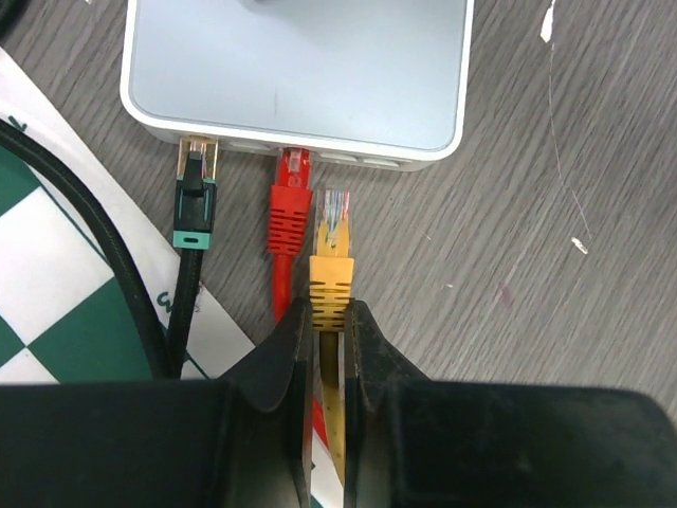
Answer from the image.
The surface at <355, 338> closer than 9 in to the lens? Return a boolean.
true
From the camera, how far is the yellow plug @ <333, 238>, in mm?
roughly 138 mm
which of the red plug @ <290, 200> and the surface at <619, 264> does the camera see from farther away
the surface at <619, 264>
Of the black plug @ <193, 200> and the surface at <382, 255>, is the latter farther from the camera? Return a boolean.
true
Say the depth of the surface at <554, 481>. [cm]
roughly 3.0 cm
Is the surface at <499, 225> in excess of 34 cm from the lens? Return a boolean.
false
